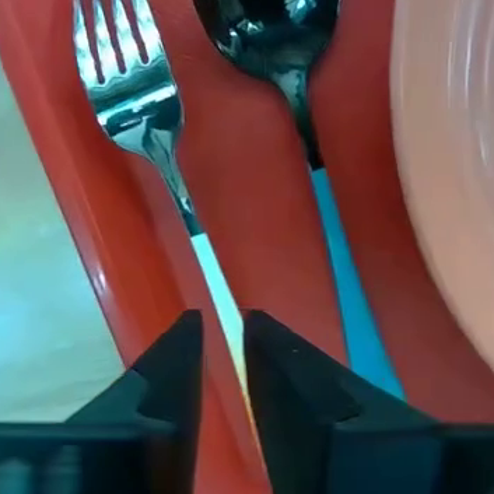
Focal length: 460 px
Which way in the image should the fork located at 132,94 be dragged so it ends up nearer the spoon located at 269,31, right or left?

Right

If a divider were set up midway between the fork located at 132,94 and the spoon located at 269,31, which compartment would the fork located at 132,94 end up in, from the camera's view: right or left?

Left

